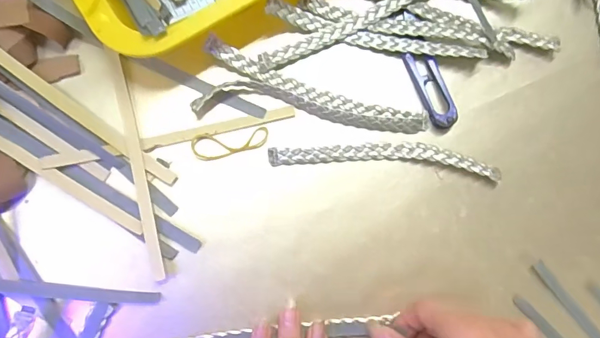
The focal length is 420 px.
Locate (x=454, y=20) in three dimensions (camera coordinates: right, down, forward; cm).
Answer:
(12.0, -11.5, 32.5)

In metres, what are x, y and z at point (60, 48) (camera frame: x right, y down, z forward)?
(-0.168, -0.084, 0.294)

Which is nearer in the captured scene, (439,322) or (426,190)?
(439,322)

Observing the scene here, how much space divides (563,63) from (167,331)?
1.170 feet

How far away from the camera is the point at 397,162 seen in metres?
0.311

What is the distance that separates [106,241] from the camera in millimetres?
284

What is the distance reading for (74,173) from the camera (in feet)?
0.933

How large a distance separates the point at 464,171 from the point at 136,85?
9.70 inches

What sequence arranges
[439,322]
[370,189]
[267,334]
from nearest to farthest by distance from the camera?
[439,322]
[267,334]
[370,189]

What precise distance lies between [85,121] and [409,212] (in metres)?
0.238

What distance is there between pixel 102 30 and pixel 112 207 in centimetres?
11.5

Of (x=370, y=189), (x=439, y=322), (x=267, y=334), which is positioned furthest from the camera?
(x=370, y=189)

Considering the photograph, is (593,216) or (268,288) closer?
(268,288)

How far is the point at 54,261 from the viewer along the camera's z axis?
0.924ft

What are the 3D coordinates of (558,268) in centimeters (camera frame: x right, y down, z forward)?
(19.2, 7.4, 31.2)

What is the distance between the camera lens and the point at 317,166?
0.304 metres

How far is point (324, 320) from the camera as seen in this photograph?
0.938 ft

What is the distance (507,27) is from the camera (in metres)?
0.332

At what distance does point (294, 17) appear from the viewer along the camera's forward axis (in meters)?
0.307

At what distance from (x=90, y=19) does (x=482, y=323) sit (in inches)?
11.65

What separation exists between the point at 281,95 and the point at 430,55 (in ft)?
0.388

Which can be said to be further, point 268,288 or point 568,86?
point 568,86

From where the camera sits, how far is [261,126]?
1.000 ft
